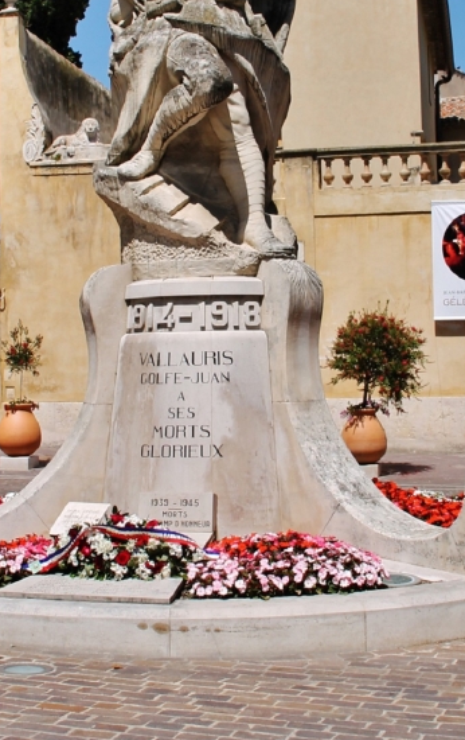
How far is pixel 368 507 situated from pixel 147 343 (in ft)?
6.03

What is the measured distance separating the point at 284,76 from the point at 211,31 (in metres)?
1.00

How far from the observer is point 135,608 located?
672cm

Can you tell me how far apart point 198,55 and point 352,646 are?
4182 millimetres

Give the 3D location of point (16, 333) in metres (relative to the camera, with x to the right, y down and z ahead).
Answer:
(-3.79, -0.65, 21.42)

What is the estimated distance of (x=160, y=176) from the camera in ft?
28.9

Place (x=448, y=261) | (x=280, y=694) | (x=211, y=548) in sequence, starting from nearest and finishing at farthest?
(x=280, y=694)
(x=211, y=548)
(x=448, y=261)

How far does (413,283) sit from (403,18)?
366 inches

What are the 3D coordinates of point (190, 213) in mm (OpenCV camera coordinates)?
(-301, -1114, 8629)

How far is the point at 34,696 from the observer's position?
5879 mm

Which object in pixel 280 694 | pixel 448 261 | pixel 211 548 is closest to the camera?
pixel 280 694

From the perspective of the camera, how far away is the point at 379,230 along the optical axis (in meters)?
21.2

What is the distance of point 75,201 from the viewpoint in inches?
869

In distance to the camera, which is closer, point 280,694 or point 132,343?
point 280,694

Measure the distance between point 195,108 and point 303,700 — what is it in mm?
4340

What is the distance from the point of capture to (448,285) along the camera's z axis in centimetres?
2071

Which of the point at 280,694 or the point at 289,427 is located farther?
the point at 289,427

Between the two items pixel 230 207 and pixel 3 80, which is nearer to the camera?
pixel 230 207

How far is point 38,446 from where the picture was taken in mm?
18554

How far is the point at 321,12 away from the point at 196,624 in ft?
77.1

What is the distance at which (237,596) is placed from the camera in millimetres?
6951

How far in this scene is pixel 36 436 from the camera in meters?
18.4

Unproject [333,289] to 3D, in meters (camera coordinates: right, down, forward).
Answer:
(1.79, -1.41, 21.46)
